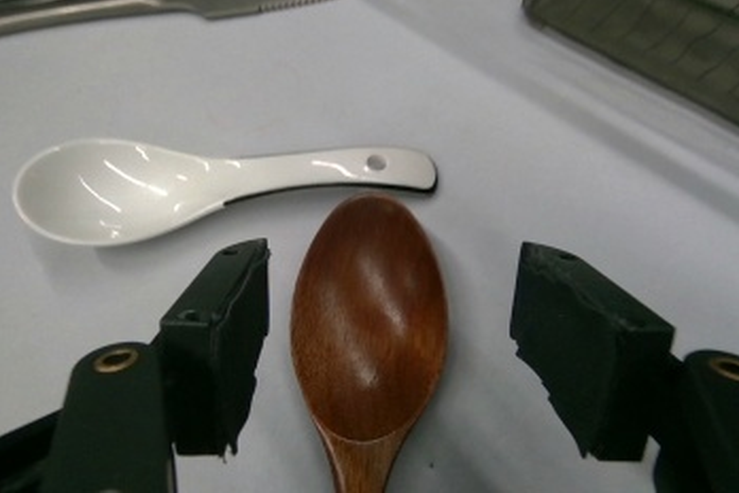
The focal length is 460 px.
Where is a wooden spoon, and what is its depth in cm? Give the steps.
Position in the image: (370, 296)
Endpoints: (291, 343), (444, 343)
Size in pixels = 444 − 291 = 153 px
Actual size ≈ 4.0 cm
Distance = focal length × actual size / size in pixels = 460 × 4.0 / 153 = 12.0 cm
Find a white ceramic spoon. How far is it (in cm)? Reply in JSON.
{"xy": [107, 190], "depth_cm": 15.1}
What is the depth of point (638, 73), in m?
0.159
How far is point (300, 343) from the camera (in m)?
0.122
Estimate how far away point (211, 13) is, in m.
0.211
